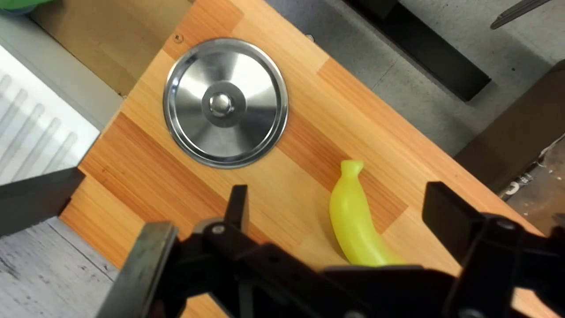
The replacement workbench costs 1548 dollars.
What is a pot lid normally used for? It is used to cover a pot while cooking.
Please report the distance between the lens and the metal pot lid at (x=225, y=104). Approx. 25.3 cm
Estimate the camera's range to point (x=206, y=198). Approx. 26.7 cm
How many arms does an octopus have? Eight arms
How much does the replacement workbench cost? The replacement workbench costs 1548 dollars.
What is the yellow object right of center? A banana
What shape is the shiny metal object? It is round, with a small knob in the middle.
From where the camera stands, is point (x=343, y=235) or point (x=90, y=257) closer? Point (x=343, y=235)
Measure how far point (x=343, y=235) and point (x=90, y=257) are from each other. Approx. 21.2 cm
